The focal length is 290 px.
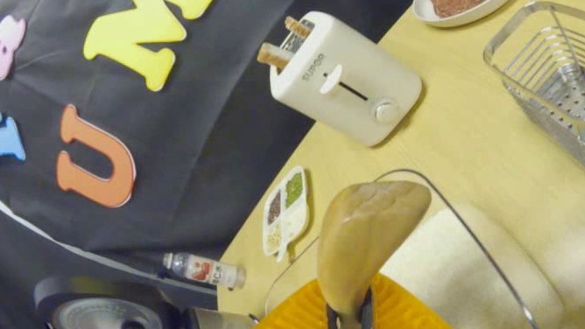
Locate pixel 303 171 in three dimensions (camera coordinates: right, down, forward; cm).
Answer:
(2.0, 1.4, 52.9)

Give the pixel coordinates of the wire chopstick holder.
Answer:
(581, 84)

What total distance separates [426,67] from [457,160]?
0.186m

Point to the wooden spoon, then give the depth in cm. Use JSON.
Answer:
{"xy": [367, 237], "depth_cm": 8.6}

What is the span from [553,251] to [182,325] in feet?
1.414

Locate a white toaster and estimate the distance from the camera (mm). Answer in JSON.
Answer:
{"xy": [345, 80], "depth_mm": 290}

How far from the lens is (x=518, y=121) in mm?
195

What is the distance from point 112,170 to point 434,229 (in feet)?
2.786

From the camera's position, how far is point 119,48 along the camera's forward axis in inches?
22.40

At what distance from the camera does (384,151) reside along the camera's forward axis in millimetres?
362

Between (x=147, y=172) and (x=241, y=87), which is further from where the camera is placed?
(x=147, y=172)

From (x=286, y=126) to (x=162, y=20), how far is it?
44.8 centimetres

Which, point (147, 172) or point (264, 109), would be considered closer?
point (264, 109)

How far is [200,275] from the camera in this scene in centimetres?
54.9

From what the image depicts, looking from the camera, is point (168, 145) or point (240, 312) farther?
point (168, 145)

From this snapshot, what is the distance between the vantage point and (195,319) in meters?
0.304

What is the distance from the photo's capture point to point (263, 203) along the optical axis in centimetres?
69.6

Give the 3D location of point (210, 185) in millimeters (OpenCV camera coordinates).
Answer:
(-234, 68, 775)

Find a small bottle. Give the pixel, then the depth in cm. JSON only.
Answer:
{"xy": [205, 270], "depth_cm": 55.5}

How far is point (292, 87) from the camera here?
302 mm

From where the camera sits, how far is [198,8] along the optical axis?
534 mm
